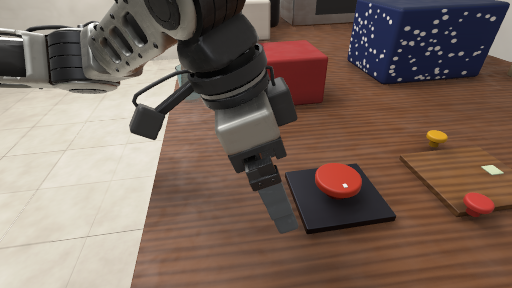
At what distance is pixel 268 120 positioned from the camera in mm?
206

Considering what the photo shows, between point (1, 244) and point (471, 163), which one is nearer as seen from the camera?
point (471, 163)

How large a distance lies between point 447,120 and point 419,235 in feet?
1.32

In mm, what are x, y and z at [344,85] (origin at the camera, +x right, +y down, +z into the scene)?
(279, -184, 850)

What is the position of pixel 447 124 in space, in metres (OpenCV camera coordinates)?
(0.456, -0.046, 0.643)

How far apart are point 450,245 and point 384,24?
65.4 centimetres

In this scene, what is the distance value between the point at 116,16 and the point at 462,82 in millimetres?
990

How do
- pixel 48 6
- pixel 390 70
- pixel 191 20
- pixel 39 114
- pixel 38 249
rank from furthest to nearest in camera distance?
pixel 48 6 > pixel 39 114 > pixel 38 249 > pixel 390 70 > pixel 191 20

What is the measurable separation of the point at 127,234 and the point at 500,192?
154.5 centimetres

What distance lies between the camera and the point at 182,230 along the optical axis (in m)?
0.41

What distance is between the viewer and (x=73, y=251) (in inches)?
54.17

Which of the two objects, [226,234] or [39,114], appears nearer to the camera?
[226,234]

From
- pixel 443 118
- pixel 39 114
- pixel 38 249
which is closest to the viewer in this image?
pixel 443 118

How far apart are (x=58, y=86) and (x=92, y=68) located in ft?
0.30

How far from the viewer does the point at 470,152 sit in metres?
0.53

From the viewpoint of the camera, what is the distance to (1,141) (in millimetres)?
2251

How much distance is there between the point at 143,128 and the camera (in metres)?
0.22

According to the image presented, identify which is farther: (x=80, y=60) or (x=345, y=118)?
(x=345, y=118)

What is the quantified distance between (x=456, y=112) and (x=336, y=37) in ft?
2.68

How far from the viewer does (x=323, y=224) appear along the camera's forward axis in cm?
39.4

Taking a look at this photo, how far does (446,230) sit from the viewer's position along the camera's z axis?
1.300 feet

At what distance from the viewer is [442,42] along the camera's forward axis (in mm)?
789

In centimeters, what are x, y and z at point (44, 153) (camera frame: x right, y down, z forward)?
(-164.1, 7.4, 209.5)
